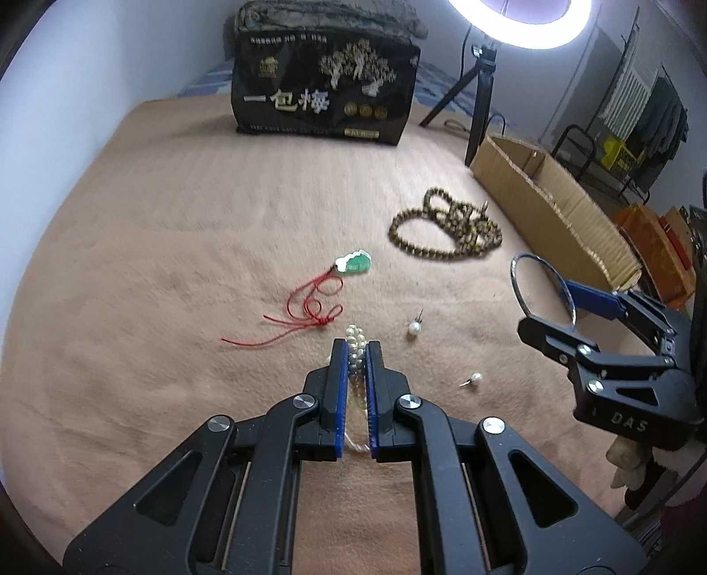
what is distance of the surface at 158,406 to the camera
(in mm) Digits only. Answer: 127
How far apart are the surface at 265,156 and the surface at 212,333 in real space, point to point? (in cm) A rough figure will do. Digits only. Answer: 22
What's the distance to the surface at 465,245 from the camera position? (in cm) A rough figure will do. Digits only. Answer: 24
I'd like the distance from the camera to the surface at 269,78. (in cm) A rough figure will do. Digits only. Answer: 26
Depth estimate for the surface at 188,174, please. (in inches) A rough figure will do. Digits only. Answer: 10
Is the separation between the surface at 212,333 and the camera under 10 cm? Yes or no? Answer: no
